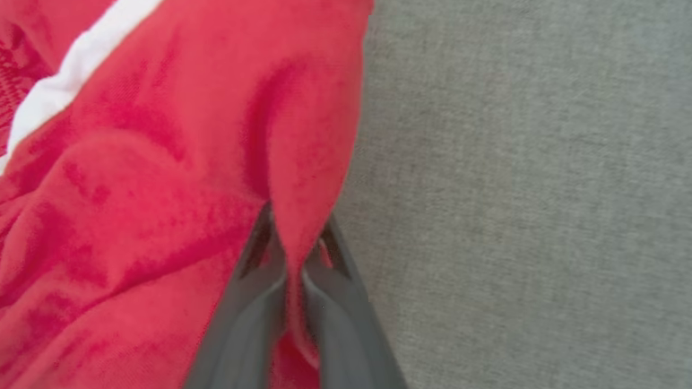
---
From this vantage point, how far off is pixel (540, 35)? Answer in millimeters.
137 mm
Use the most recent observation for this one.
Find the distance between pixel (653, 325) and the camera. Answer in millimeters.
132 mm
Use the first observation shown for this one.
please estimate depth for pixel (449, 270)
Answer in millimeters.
139 mm
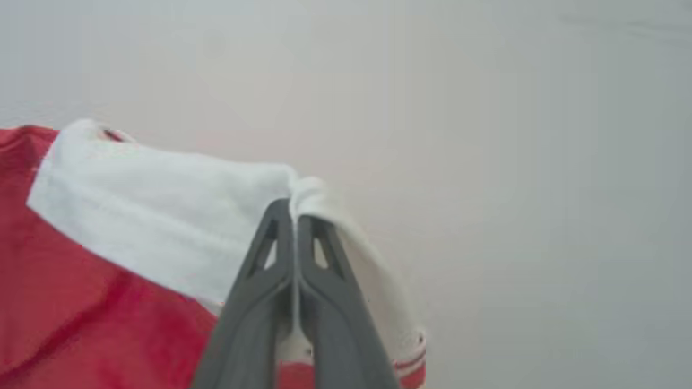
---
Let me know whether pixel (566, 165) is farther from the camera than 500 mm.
No
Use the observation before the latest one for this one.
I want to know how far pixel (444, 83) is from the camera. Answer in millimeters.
140 mm
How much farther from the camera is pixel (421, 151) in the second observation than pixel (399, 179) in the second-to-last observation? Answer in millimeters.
141 mm
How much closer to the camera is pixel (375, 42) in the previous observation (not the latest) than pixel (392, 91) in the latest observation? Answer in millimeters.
134 mm
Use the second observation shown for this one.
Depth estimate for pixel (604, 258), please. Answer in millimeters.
281 mm
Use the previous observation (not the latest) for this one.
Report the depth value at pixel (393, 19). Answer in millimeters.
143 mm
